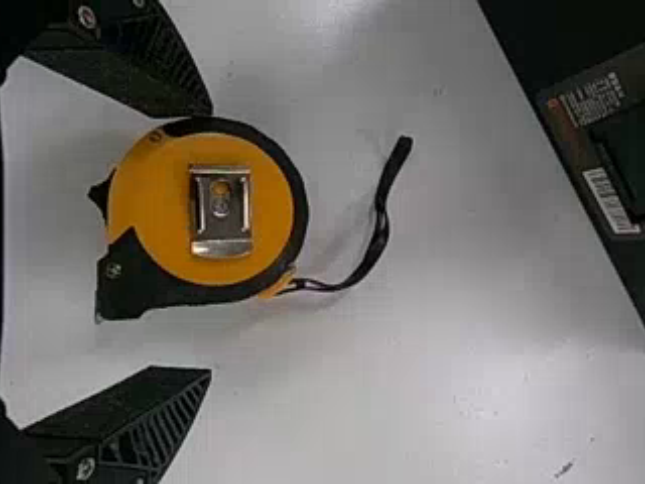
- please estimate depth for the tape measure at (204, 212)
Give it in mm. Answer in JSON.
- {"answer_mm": 166}
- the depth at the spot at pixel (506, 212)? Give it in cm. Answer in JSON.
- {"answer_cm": 25.8}
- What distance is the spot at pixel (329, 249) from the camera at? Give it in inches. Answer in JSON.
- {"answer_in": 8.8}
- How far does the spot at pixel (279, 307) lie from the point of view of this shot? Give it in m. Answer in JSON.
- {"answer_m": 0.216}
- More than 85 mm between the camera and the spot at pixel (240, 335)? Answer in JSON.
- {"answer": true}
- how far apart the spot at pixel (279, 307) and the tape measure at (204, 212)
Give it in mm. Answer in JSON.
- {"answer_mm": 69}
